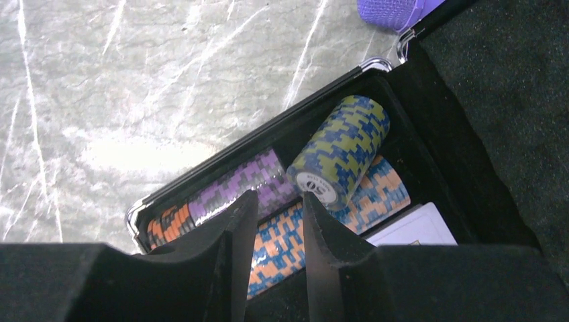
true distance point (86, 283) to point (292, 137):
16.7 cm
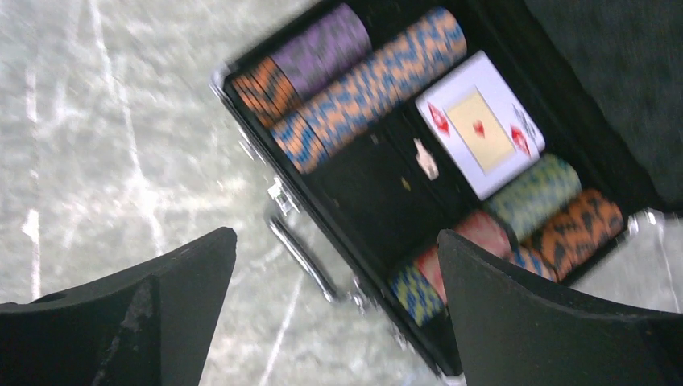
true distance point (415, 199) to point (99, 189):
25.4 cm
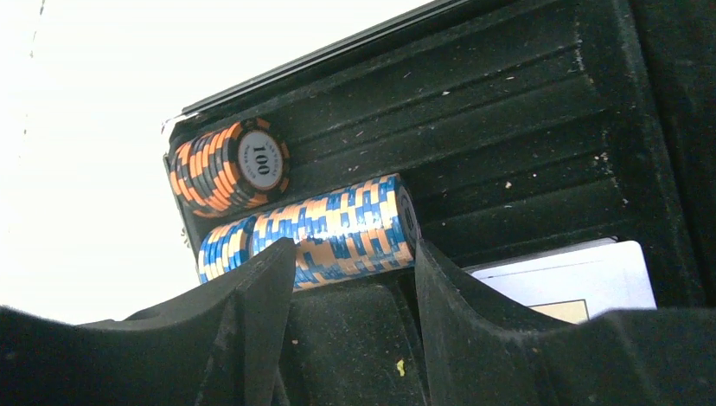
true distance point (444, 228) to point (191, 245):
11.9 cm
